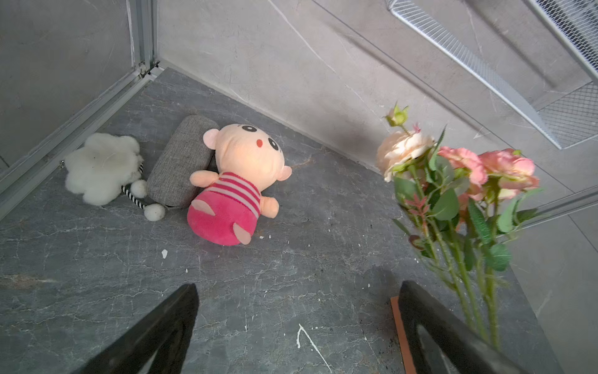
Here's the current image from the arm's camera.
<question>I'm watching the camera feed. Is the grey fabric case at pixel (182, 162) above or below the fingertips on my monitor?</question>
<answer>Above</answer>
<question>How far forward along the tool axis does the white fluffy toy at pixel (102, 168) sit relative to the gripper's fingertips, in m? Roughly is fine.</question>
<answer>0.17 m</answer>
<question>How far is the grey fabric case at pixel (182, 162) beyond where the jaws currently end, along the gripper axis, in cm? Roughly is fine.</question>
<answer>22 cm</answer>
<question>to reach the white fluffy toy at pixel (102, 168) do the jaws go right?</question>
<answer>No</answer>
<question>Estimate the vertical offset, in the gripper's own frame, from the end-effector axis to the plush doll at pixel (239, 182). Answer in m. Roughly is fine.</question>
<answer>Down: 0.04 m</answer>
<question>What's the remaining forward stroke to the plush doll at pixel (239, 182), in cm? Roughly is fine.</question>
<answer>19 cm</answer>
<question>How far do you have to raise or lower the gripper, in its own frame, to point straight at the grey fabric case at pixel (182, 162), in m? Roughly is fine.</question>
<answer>Down: 0.03 m</answer>
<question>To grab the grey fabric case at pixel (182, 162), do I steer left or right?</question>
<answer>Left</answer>
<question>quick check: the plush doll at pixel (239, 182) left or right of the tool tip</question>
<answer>Left</answer>
